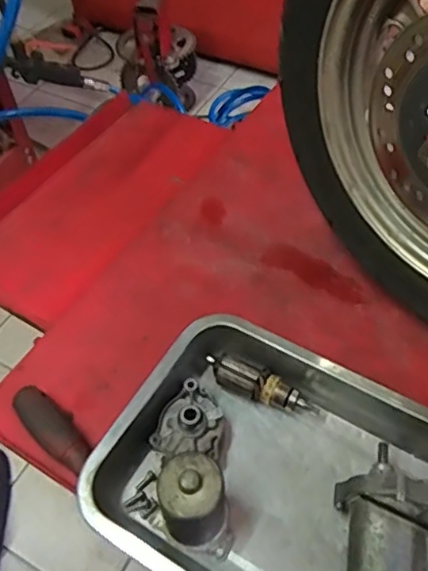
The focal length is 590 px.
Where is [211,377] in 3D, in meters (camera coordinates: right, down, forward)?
(-0.002, 0.087, 0.574)

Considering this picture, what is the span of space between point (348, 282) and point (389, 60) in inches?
10.14

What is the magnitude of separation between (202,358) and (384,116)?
10.57 inches

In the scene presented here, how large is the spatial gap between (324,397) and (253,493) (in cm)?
10.4

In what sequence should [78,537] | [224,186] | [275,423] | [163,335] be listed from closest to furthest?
[275,423] < [163,335] < [224,186] < [78,537]

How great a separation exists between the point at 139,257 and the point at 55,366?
154 millimetres

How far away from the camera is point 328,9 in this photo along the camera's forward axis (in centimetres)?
46.3

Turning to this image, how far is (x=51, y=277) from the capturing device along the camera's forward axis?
667 mm

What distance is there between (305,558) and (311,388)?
137 millimetres

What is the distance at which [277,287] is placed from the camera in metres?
0.626

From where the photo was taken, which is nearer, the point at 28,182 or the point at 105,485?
the point at 105,485

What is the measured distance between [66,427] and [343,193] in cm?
33.3

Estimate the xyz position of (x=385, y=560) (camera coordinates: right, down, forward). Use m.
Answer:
(0.120, 0.190, 0.421)

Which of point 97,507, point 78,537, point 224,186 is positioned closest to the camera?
point 97,507

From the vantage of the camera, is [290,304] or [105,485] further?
[290,304]

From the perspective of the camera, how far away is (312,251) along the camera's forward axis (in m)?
0.651

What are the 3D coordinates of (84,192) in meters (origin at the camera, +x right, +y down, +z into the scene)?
(-0.166, -0.120, 0.753)

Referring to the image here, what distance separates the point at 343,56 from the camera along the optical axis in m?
0.494

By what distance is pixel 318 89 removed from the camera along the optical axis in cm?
52.4

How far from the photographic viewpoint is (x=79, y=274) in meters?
0.662

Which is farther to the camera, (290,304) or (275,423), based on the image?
(290,304)

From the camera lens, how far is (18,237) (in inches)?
28.13

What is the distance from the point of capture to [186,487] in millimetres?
438
